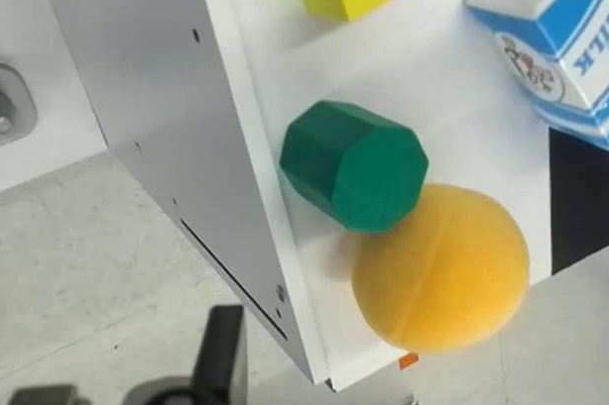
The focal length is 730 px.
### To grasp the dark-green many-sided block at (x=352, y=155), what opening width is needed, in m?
It's about 0.052 m across.

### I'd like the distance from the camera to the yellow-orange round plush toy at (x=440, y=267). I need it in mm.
Roughly 265 mm from the viewpoint.

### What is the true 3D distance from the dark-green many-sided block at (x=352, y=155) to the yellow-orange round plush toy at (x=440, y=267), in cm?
The distance is about 5.7 cm.

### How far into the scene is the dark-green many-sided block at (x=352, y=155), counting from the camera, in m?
It's roughly 0.237 m from the lens.

